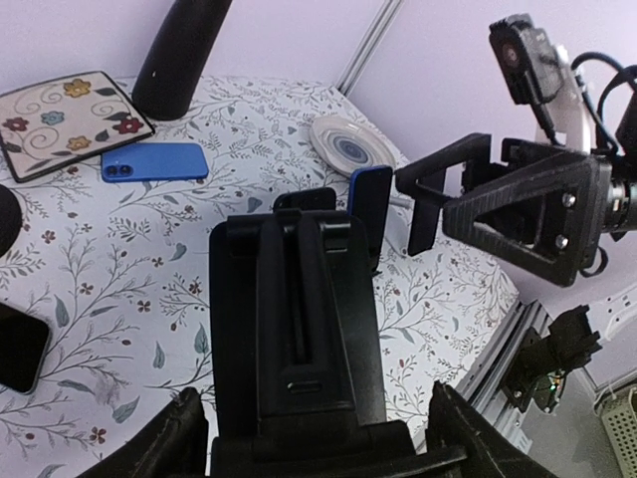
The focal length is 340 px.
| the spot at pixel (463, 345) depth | 0.454 m |
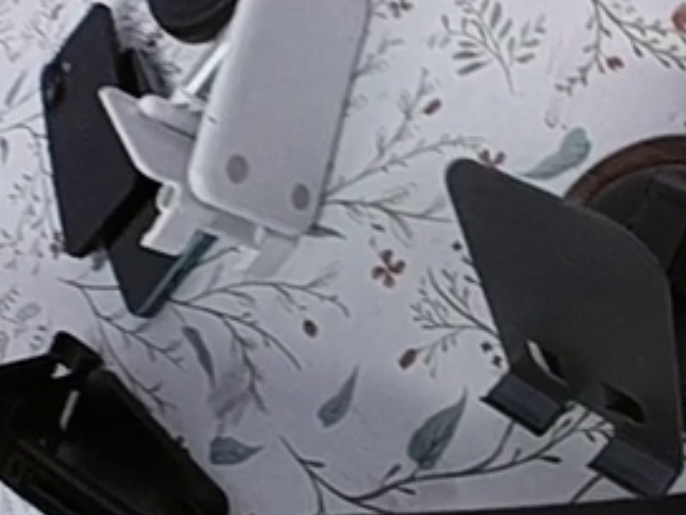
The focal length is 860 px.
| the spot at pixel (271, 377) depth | 0.348 m |
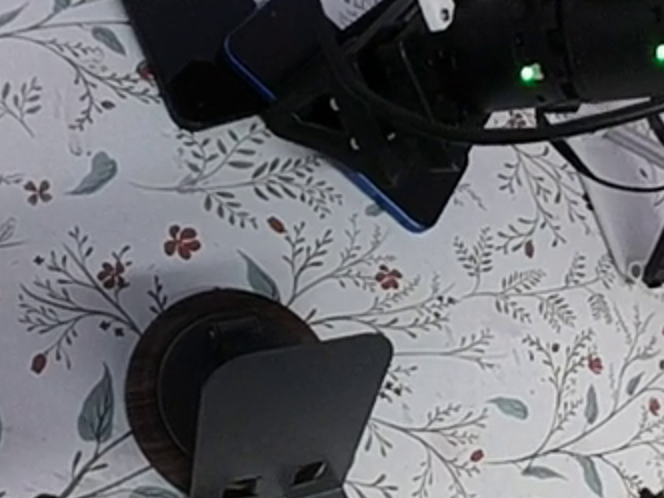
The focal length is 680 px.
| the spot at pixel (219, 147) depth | 0.328 m |
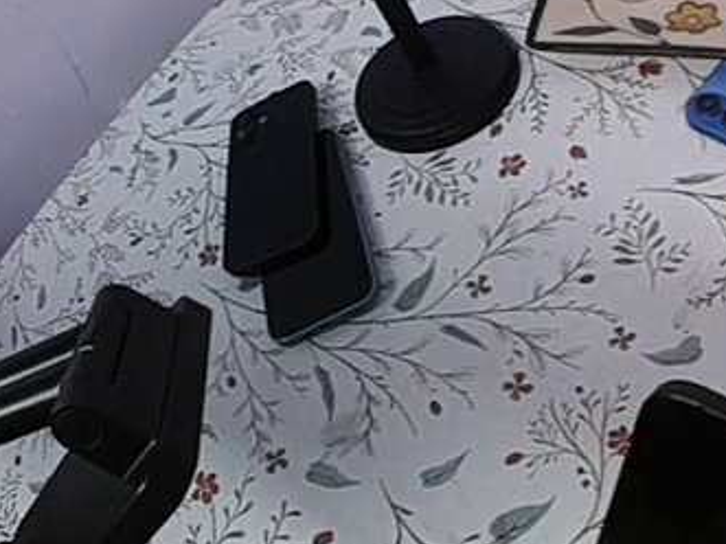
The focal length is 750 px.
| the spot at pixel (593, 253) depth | 0.367 m |
